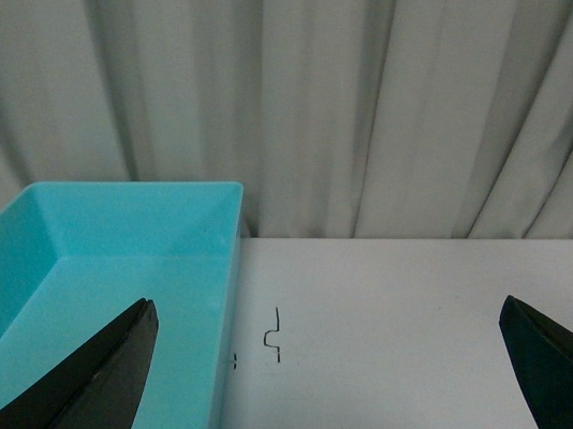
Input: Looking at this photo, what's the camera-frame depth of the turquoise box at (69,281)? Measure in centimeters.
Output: That's 48 centimeters.
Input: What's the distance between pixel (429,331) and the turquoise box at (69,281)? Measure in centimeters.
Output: It's about 40 centimeters.
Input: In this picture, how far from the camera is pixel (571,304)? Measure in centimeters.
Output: Around 48 centimeters.
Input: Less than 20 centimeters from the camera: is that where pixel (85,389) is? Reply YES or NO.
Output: YES
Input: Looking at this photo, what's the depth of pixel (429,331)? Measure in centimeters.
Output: The camera is 44 centimeters from pixel (429,331).
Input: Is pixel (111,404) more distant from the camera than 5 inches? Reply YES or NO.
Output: NO
